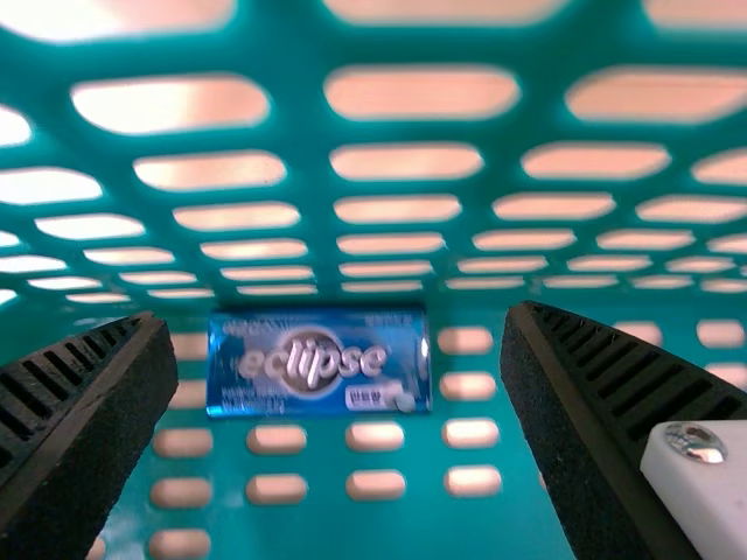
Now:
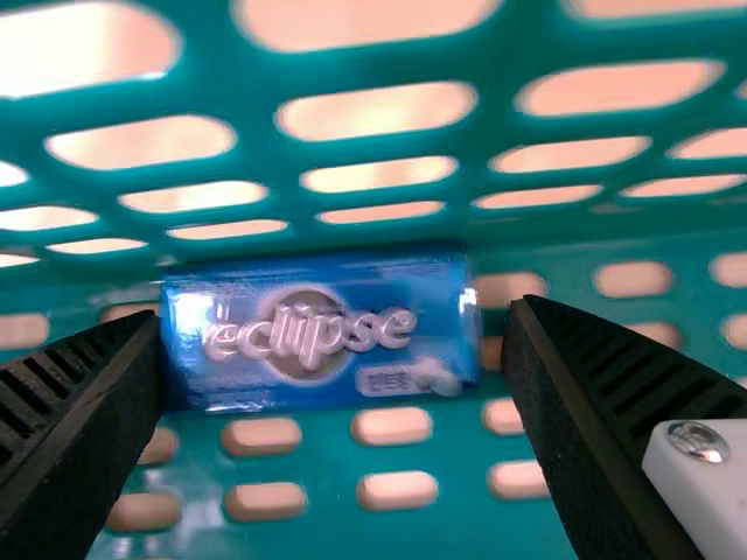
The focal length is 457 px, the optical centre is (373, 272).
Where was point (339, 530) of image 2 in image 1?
[330, 514]
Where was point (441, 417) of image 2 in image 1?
[411, 431]
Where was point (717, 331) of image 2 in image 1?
hidden
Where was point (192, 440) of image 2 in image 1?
[223, 439]
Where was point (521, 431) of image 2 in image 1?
[471, 444]
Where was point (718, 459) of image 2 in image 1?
on the gripper
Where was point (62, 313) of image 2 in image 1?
hidden
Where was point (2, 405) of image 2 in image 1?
on the gripper
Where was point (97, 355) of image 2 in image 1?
on the gripper
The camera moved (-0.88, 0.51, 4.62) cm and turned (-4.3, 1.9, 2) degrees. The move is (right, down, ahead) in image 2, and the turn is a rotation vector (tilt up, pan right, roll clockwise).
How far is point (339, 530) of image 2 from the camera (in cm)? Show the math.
In image 1: (330, 514)
Lens distortion: small
With the camera's turn undone = (330, 514) rotated by (4.3, -1.9, -2) degrees = (324, 474)
Parallax in y = 474 - 530 = -56 px
Pixels from centre = 474 - 272 = 202 px
Depth = (focal length * move down - pixels from centre * move ahead) / parallax = (457 * 0.51 - 202 * 4.62) / (-56) = (233.07 - 933.24) / (-56) = -700.17 / (-56) = 12.5 cm
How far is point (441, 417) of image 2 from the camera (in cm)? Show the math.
In image 1: (411, 431)
Lens distortion: small
With the camera's turn undone = (411, 431) rotated by (4.3, -1.9, -2) degrees = (400, 392)
Parallax in x = 400 - 441 = -41 px
Pixels from centre = 400 - 373 = 27 px
Depth = (focal length * move right - pixels from centre * move ahead) / parallax = (457 * (-0.88) - 27 * 4.62) / (-41) = (-402.16 - 124.74) / (-41) = -526.9 / (-41) = 12.9 cm
